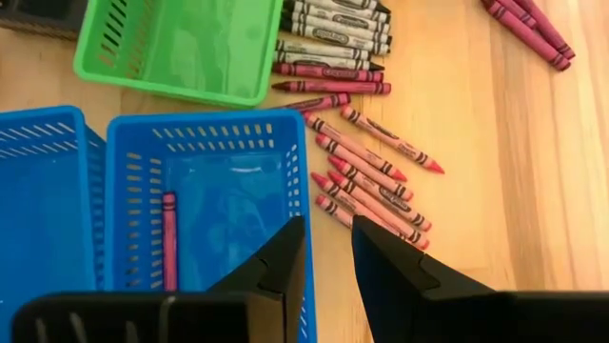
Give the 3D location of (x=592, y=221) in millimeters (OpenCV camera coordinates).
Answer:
(231, 38, 244)

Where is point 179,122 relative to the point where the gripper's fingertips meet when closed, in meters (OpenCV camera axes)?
(-0.081, -0.048, 0.070)

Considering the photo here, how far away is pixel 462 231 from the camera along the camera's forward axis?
0.24m

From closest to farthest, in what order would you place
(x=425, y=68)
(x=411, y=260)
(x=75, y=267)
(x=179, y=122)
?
(x=411, y=260), (x=179, y=122), (x=75, y=267), (x=425, y=68)

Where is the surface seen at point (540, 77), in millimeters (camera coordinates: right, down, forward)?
(199, -80, 255)

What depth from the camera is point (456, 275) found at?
6.4cm

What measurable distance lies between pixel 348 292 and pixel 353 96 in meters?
0.15

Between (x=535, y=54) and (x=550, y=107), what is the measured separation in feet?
0.15

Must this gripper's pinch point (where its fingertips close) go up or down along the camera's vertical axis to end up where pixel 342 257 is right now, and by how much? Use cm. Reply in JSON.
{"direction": "down", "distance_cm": 4.4}

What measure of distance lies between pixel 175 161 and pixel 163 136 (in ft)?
0.12

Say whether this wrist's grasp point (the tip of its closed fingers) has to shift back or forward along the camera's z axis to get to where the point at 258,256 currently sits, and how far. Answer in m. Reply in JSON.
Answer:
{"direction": "back", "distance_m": 0.036}

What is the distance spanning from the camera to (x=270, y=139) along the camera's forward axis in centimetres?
21.4

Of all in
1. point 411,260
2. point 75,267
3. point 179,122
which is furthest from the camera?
point 75,267

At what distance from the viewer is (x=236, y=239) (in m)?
0.22

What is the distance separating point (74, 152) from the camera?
0.731ft

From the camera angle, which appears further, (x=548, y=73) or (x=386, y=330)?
(x=548, y=73)

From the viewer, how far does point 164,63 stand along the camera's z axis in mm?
235

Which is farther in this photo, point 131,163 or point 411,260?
point 131,163

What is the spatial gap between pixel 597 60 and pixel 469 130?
0.431 feet

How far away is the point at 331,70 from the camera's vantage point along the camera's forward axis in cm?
23.7

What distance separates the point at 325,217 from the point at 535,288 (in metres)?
0.17

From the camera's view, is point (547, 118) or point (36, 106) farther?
point (547, 118)

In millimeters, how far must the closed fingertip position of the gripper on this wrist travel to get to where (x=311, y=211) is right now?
123

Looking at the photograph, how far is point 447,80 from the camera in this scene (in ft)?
0.82

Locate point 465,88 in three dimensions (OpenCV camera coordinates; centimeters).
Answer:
(13.4, -6.9, 25.0)

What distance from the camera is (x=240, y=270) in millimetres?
66

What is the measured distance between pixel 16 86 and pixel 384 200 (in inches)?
11.31
